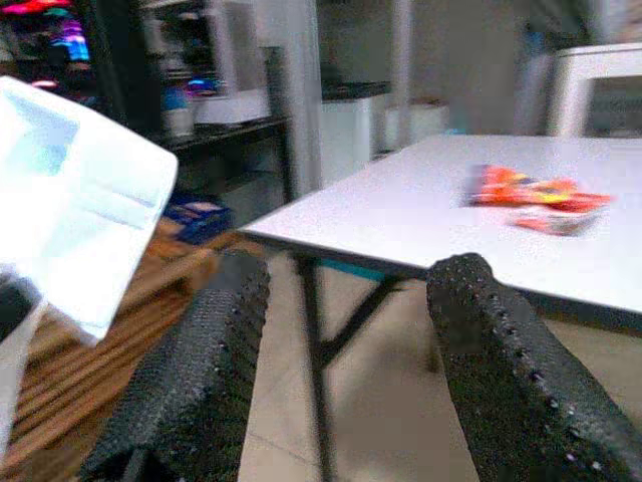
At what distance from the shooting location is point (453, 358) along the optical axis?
0.287 ft

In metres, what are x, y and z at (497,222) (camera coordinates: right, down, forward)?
(0.201, -0.017, 0.453)

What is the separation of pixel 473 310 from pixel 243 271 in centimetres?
4.8

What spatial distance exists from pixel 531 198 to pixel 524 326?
1.524 feet

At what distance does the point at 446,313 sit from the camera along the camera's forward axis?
0.091m

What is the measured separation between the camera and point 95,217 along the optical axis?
14.5 cm

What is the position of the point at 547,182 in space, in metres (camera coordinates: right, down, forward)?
(0.292, -0.071, 0.512)

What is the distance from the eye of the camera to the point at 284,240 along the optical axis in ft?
1.558

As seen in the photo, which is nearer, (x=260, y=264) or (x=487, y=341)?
(x=487, y=341)

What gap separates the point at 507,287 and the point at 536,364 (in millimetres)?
21

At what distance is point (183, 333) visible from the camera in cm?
6.6

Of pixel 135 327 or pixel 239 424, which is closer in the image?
pixel 239 424

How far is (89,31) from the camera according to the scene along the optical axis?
3.146 ft

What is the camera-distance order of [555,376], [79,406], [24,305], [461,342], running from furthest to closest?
[79,406] → [24,305] → [461,342] → [555,376]

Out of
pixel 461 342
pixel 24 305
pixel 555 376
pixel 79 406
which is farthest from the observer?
pixel 79 406

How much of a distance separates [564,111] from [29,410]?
1.450 metres

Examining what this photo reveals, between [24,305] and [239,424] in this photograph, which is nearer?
[239,424]

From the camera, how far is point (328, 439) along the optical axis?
653mm

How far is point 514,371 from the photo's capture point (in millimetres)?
63

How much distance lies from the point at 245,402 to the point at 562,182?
54.6 cm

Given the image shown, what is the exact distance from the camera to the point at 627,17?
116.4 centimetres

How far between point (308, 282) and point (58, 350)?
70.2 centimetres

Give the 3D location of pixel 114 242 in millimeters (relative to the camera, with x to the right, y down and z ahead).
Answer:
(-76, 2, 149)
